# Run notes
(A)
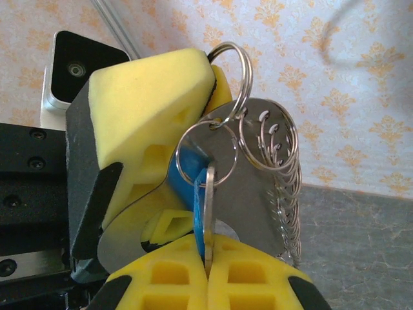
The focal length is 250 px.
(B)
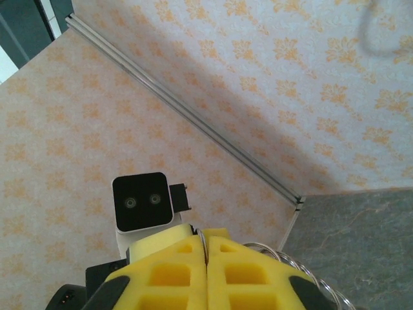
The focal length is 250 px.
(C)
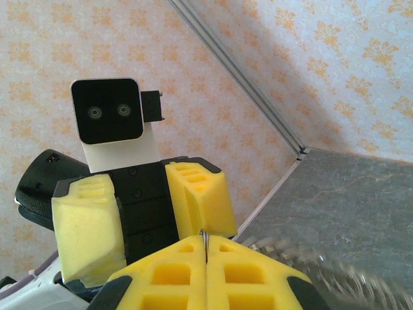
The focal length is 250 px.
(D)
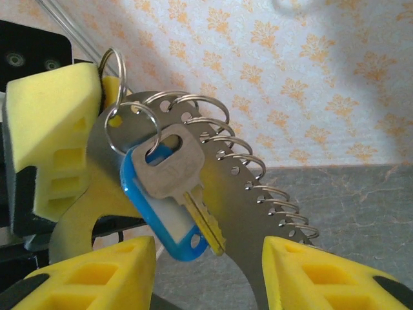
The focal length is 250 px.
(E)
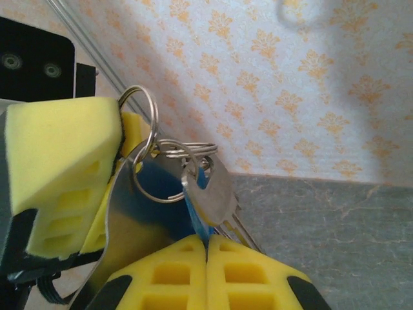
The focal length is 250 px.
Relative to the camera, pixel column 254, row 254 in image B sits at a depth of 75mm.
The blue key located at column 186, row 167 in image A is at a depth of 77mm.
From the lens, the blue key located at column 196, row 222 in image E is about 83mm away.
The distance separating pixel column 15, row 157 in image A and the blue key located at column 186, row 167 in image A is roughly 73mm.
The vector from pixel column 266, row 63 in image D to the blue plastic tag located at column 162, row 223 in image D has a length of 477mm.
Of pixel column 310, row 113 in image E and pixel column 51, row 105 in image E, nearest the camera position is pixel column 51, row 105 in image E.
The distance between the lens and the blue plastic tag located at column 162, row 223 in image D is 84mm.
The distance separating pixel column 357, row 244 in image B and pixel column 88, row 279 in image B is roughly 594mm.
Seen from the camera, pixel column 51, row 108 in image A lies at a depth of 133mm.
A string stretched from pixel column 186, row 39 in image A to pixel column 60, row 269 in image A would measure 575mm.
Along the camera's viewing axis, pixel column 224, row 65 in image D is 554mm out.
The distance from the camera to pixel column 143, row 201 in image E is 80mm.
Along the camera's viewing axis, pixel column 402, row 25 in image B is 330mm out.
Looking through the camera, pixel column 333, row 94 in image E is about 448mm away.
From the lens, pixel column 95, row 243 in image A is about 81mm away.
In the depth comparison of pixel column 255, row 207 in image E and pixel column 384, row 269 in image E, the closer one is pixel column 384, row 269 in image E.
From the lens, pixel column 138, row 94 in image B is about 807mm away.
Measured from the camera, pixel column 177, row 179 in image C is 133mm away.
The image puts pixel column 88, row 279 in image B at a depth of 150mm.
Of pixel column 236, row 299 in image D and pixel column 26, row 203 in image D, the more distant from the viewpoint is pixel column 236, row 299 in image D.
